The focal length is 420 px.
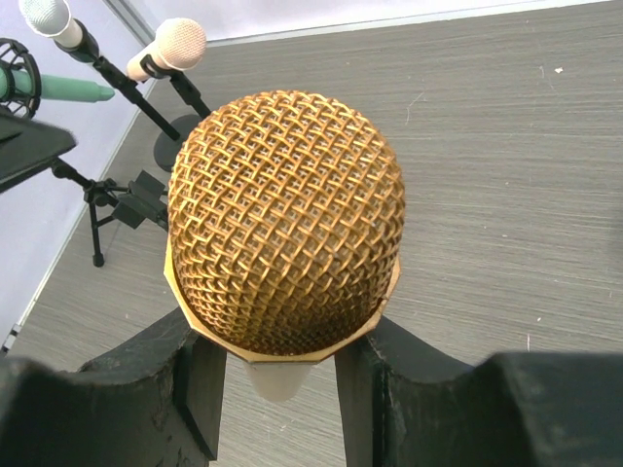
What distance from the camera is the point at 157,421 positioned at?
0.210ft

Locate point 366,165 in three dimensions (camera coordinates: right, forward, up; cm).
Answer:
(1.0, 8.1, 1.3)

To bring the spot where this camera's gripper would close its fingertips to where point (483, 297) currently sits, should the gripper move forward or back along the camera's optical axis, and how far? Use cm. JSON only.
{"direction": "forward", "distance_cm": 27.7}

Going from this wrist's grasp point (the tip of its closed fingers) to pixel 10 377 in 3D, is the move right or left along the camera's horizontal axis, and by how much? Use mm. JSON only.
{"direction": "left", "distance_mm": 16}

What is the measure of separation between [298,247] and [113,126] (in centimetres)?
91.8

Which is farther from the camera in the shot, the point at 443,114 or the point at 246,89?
the point at 246,89

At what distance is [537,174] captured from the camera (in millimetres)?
461

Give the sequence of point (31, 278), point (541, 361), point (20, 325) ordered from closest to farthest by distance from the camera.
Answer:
1. point (541, 361)
2. point (20, 325)
3. point (31, 278)

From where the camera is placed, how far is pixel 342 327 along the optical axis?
8.8 cm

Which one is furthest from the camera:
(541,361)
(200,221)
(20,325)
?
(20,325)

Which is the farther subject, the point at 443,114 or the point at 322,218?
the point at 443,114

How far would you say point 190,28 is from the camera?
408 millimetres

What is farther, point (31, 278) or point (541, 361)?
point (31, 278)

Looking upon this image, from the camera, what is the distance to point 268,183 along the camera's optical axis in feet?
0.248

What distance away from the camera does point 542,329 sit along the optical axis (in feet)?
1.294

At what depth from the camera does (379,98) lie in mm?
598

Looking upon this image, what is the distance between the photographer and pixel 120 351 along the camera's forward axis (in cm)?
8.2

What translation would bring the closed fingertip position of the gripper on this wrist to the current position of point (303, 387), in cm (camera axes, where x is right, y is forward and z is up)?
(0.1, 30.1, -14.6)

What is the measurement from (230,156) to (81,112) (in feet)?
2.864

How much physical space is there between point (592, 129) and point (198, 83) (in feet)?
2.074

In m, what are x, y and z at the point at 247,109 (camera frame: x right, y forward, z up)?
(-0.012, 0.081, 0.024)

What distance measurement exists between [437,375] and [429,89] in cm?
56.2

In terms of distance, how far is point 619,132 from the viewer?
1.470ft

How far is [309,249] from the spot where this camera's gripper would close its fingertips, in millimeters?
76

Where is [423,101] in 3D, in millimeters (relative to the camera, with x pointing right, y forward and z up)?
(148, 565, 174)

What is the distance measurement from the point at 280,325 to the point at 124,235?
666 mm

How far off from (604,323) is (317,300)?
0.400 m
